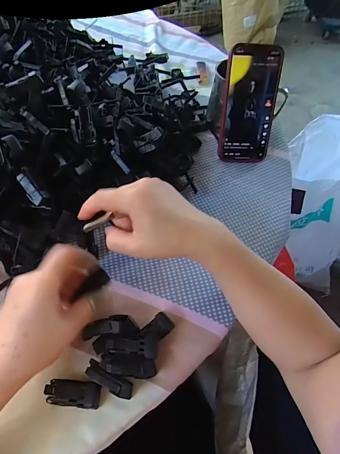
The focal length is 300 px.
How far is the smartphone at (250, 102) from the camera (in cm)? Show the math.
Edge pixels: (258, 44), (246, 162)
Actual span across the line of sight ≈ 17.4 cm
Span in pixels = √((258 − 246)² + (162 − 44)²) = 119 px
Depth = focal length × actual span / span in pixels = 300 × 17.4 / 119 = 43.9 cm
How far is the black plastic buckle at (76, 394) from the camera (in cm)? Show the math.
Edge pixels: (43, 390), (100, 396)
Actual span across the line of sight ≈ 5.1 cm
Span in pixels = √((100 − 43)² + (396 − 390)²) = 57 px
Depth = focal length × actual span / span in pixels = 300 × 5.1 / 57 = 26.8 cm
